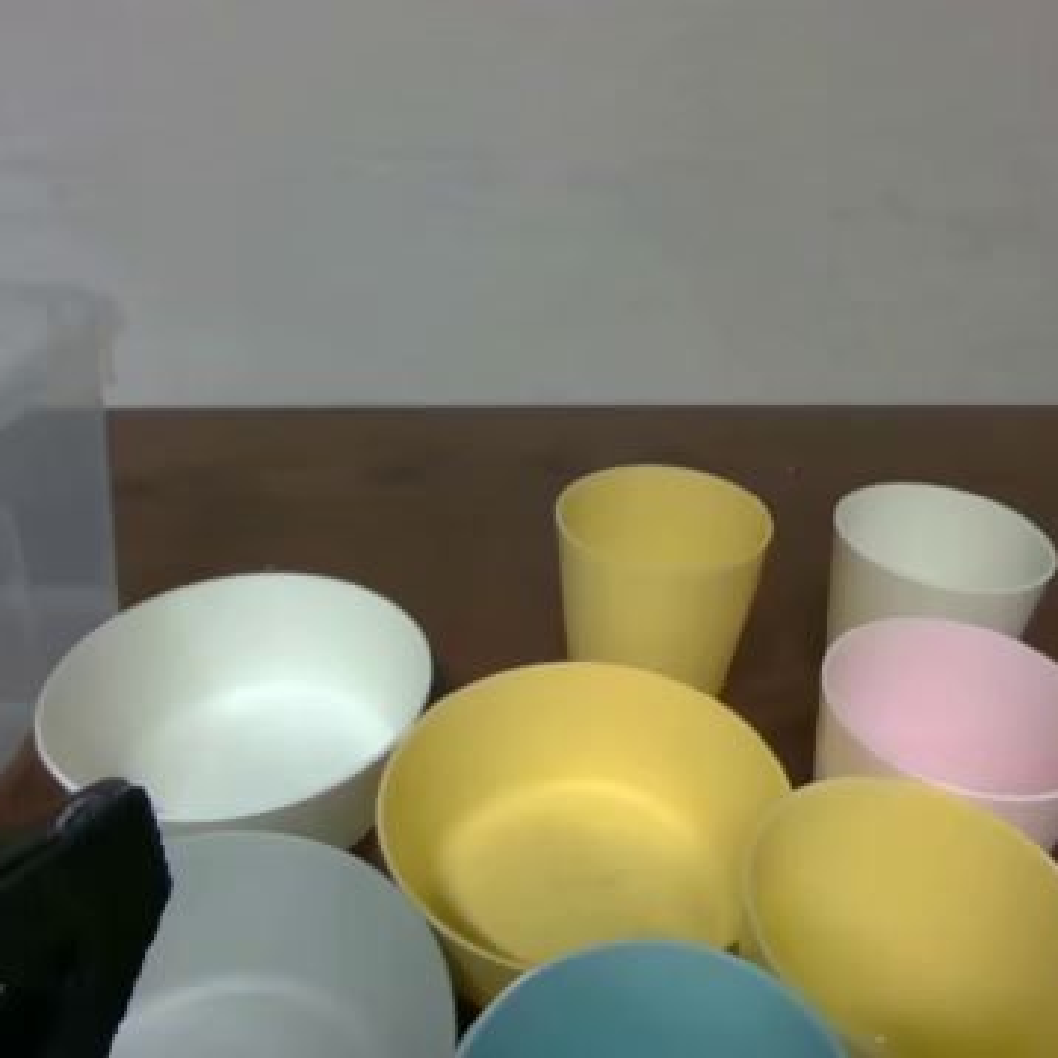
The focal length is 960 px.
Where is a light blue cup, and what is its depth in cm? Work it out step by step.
Position in the image: (636, 997)
Edge pixels: (495, 998), (802, 998)
Apparent size = 802 - 495 = 307 px
Actual size: about 5.8 cm
Depth = focal length * actual size / apparent size = 960 * 5.8 / 307 = 18.1 cm
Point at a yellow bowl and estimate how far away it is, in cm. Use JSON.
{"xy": [577, 793], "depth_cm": 33.3}
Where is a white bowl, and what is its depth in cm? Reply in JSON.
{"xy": [237, 698], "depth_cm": 35.6}
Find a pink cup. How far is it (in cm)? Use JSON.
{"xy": [958, 713], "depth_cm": 30.7}
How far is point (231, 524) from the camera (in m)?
0.480
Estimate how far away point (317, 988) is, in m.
0.259
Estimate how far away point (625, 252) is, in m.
0.593
